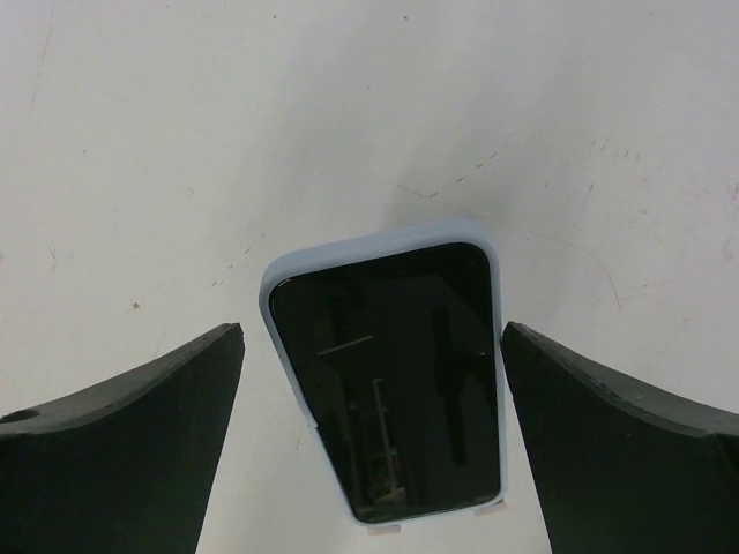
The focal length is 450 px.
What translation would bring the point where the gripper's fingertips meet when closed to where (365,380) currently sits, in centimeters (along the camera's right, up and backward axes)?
(-0.2, -1.9, -1.3)

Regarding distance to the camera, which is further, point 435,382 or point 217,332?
point 435,382

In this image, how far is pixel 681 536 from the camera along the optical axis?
2.63 inches

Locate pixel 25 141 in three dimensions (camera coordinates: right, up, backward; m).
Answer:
(-0.245, 0.098, -0.313)

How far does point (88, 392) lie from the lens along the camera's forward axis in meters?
0.087

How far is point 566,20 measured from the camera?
0.291m

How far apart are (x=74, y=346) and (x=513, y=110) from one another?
0.336 meters

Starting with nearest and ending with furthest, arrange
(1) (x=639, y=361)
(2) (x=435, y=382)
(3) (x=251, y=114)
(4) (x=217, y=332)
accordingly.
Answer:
1. (4) (x=217, y=332)
2. (2) (x=435, y=382)
3. (1) (x=639, y=361)
4. (3) (x=251, y=114)

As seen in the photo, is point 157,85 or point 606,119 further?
point 157,85

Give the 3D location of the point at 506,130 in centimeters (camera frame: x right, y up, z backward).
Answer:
(8.5, 9.7, -29.2)

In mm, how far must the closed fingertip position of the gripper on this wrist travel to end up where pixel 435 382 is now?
38

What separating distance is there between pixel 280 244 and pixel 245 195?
0.041 metres

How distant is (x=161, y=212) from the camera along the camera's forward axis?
1.003 feet

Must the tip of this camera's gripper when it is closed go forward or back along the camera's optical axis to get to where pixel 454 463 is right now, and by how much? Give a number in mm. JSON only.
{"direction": "forward", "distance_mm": 47}

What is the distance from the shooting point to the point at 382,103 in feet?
0.977

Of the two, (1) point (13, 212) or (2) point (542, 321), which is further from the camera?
(1) point (13, 212)

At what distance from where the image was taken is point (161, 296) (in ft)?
0.999

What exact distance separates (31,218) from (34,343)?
0.087 metres

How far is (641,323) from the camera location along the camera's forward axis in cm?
28.3

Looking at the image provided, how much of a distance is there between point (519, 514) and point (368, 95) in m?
0.289

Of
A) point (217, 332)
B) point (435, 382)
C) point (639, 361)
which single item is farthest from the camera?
point (639, 361)

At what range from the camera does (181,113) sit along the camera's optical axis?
12.07 inches

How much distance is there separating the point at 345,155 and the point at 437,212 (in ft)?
0.234

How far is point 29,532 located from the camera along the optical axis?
63mm

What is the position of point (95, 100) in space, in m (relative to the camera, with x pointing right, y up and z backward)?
(-0.195, 0.125, -0.311)

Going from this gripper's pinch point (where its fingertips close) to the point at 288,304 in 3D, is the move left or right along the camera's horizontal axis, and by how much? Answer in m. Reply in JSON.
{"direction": "left", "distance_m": 0.026}

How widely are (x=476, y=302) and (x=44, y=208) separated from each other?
0.315 m
